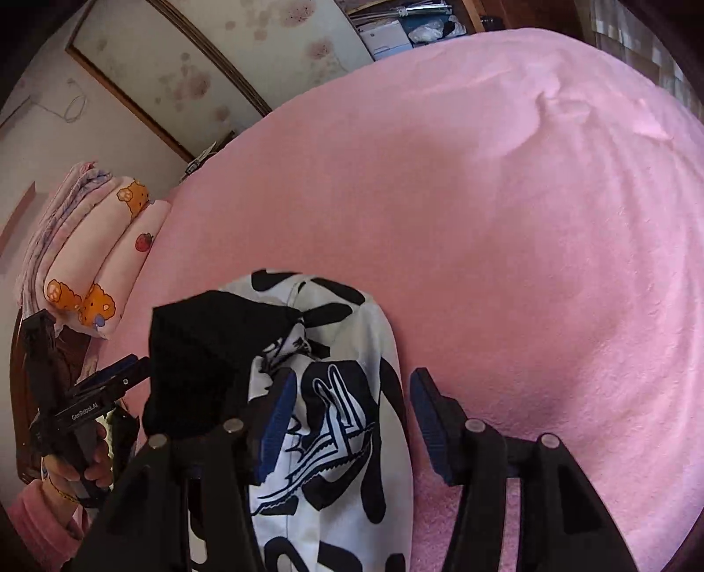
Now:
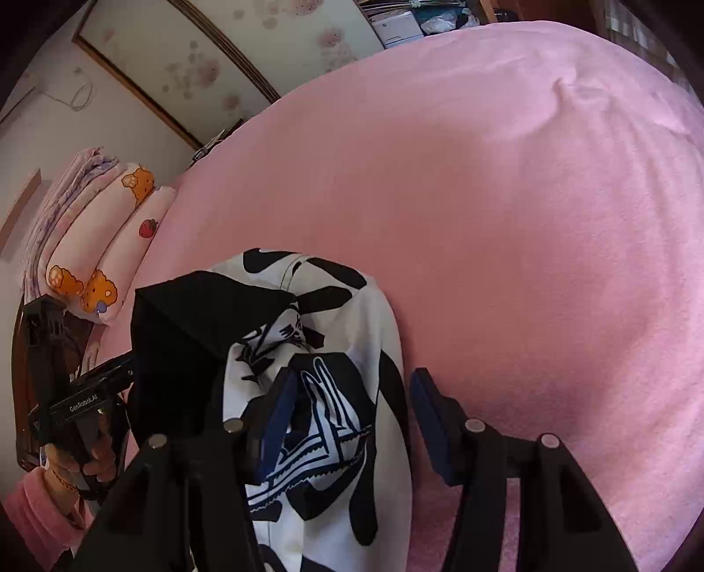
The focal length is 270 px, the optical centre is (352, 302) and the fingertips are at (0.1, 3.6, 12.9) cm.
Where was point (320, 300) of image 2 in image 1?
[324, 315]
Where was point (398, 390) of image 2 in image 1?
[398, 391]
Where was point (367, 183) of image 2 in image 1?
[361, 200]
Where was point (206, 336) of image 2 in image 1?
[221, 349]
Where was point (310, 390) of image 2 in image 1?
[321, 394]
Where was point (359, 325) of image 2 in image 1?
[363, 336]
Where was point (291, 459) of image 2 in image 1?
[307, 457]
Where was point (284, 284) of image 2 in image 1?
[290, 301]
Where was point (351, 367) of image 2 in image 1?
[360, 372]
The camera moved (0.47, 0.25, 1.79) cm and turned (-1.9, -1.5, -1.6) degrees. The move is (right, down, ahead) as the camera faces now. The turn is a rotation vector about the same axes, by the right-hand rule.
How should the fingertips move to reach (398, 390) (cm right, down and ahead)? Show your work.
Same point in image 1: (398, 391)
Lens distortion: small
Without the rotation = (398, 391) rotated by (1.9, 1.5, 1.6) degrees = (402, 383)
Disparity in y = 383 - 390 = -7 px, too small to triangulate
Depth by eye ≈ 12.1 cm
Right of the camera ≈ 2.2 cm
Down from the camera ≈ 4.1 cm
From the fingertips = (right, down, depth) - fingertips = (2.2, 4.1, 12.1) - (0.1, 3.6, 12.9) = (2.1, 0.5, -0.8) cm
Between the fingers? maybe
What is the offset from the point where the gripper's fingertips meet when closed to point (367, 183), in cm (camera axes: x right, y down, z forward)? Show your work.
Same point in image 1: (361, 200)
Lens distortion: small
Without the rotation = (361, 200) rotated by (1.9, 1.5, 1.6) degrees = (371, 190)
Disparity in y = 190 - 183 = 7 px, too small to triangulate
Depth by eye ≈ 23.5 cm
Right of the camera ≈ 1.4 cm
Down from the camera ≈ -11.2 cm
From the fingertips = (right, down, depth) - fingertips = (1.4, -11.2, 23.5) - (0.1, 3.6, 12.9) = (1.3, -14.8, 10.6) cm
Between the fingers? no
